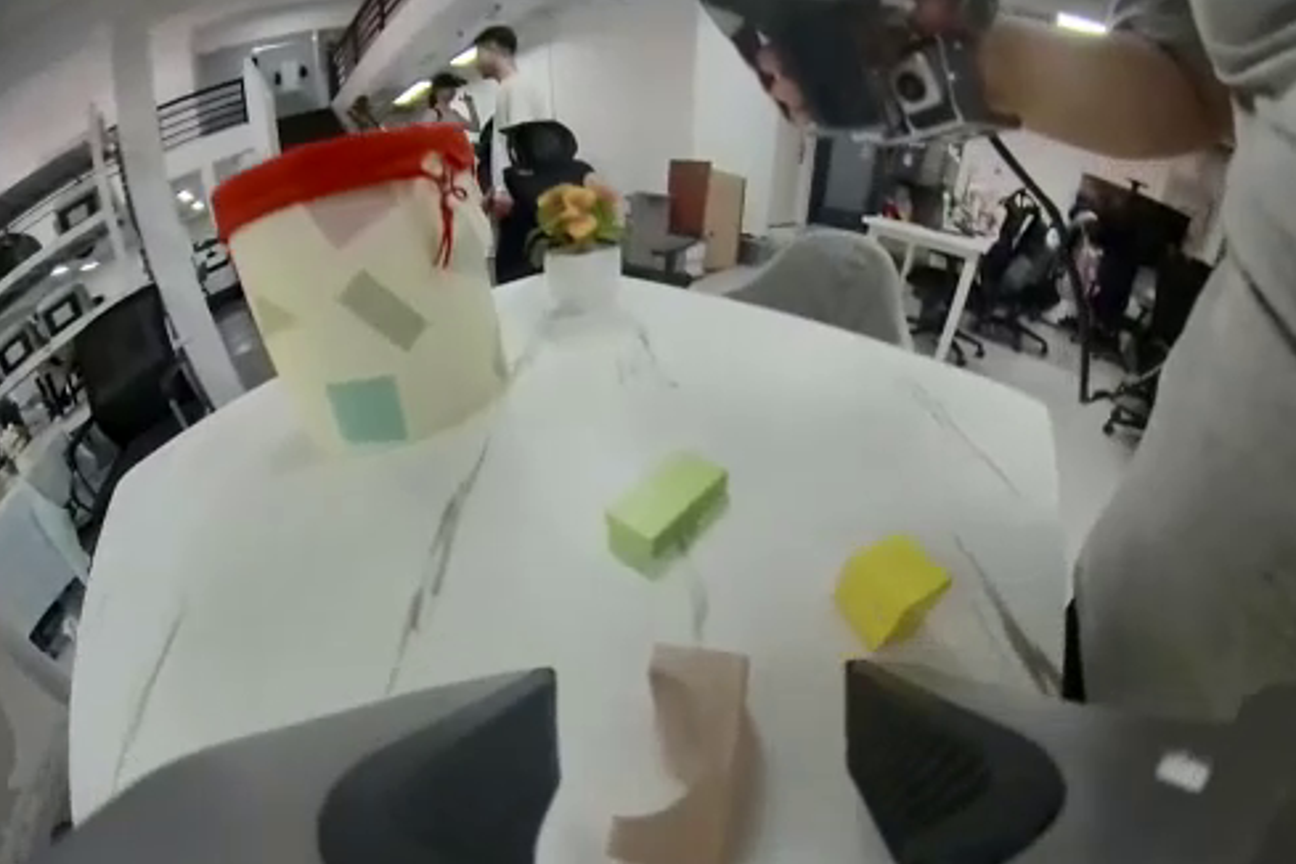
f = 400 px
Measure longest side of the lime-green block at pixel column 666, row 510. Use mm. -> 68 mm
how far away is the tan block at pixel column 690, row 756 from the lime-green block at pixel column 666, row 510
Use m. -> 0.104 m
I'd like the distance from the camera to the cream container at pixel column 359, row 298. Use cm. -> 17.2 cm
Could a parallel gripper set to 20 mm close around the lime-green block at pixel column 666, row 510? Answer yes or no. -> no
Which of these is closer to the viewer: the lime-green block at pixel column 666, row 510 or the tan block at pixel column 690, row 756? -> the tan block
